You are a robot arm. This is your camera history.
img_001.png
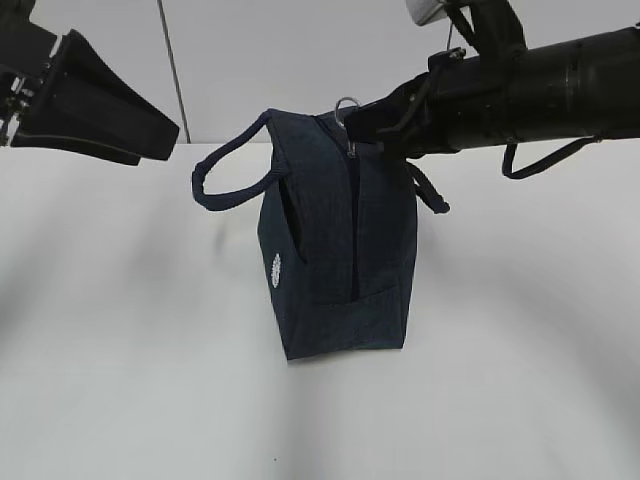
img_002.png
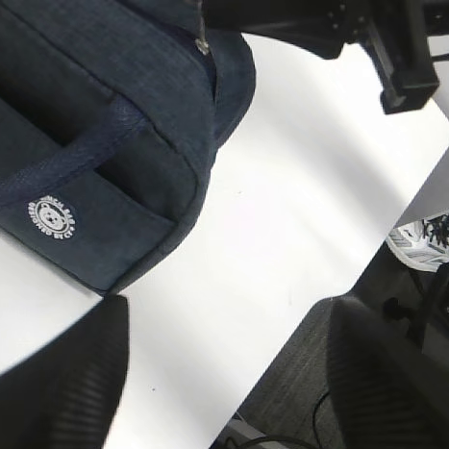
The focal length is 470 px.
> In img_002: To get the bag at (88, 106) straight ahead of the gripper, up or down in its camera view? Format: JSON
{"estimate": "up"}
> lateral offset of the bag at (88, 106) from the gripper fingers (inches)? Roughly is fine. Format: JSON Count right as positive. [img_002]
{"right_in": -3}
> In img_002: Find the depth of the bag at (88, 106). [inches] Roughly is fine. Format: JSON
{"estimate_in": 9}
